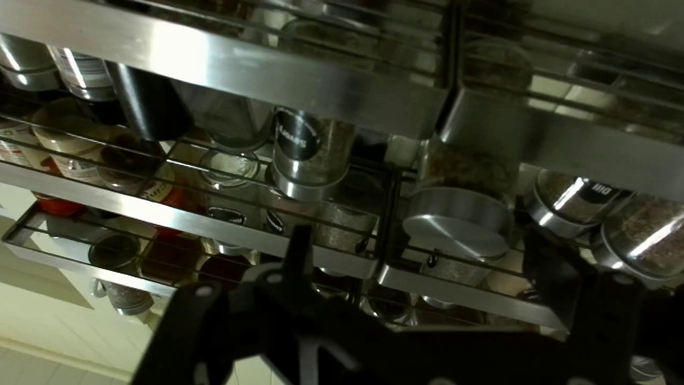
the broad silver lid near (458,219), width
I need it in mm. I'd put it at 41mm.
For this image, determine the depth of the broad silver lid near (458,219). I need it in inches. It's roughly 5.8in from the lens.
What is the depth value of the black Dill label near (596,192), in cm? The black Dill label near (596,192) sits about 20.2cm away.
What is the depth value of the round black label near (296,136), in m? Roughly 0.186m from the viewpoint.
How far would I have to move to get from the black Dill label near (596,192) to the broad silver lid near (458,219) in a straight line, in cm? 10.4cm or so.
